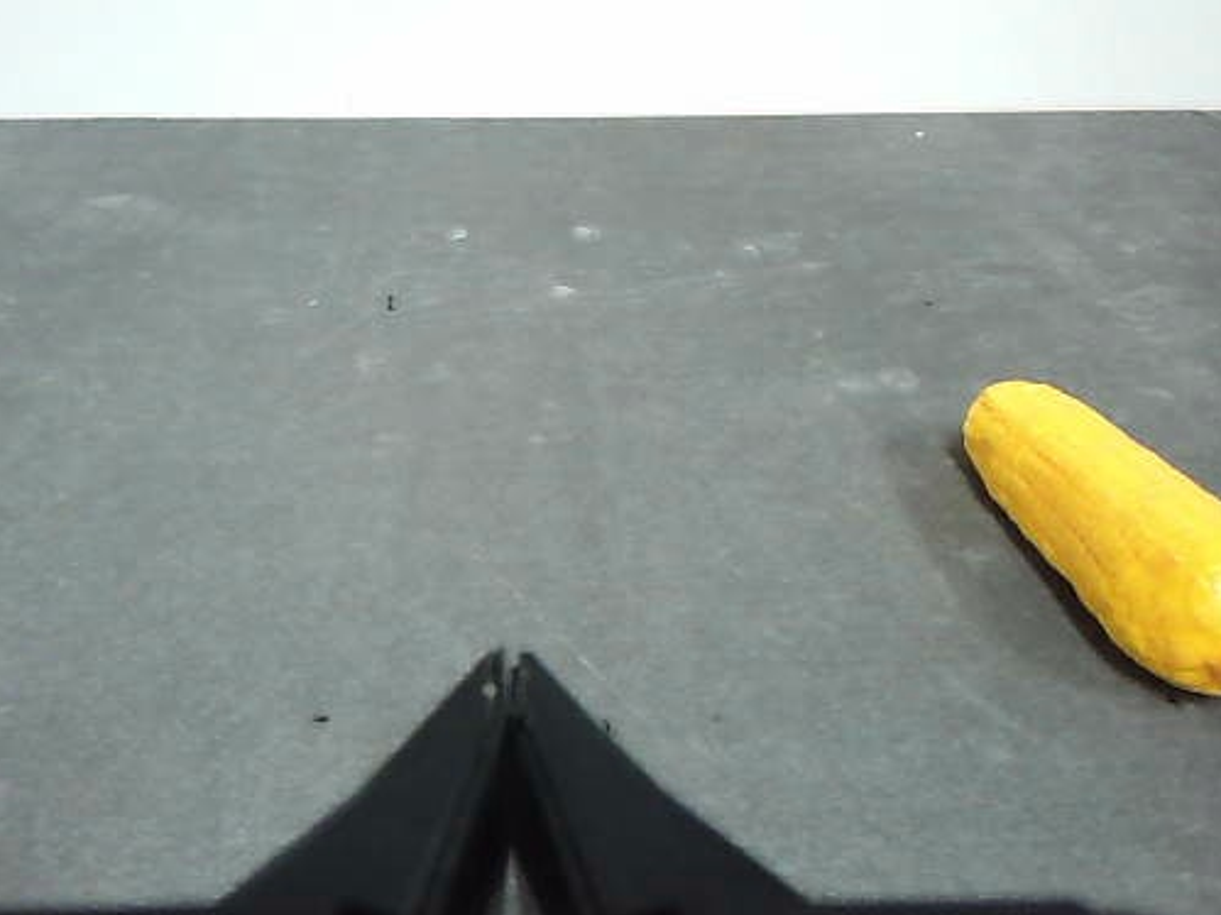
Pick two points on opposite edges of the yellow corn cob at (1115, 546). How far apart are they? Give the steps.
Actual span ≈ 4.4 cm
Edge pixels: (1077, 593), (1179, 471)
Apparent span = √((1179 - 1077)² + (593 - 471)²) = 159 px
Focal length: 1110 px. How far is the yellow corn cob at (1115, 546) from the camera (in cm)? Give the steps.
Depth = focal length × actual span / apparent span = 1110 × 4.4 / 159 = 30.7 cm
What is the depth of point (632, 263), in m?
0.517
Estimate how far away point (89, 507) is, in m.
0.353
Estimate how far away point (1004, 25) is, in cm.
68.1
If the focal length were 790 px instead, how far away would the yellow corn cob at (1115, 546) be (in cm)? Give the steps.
Depth = focal length × actual span / apparent span = 790 × 4.4 / 159 = 21.9 cm
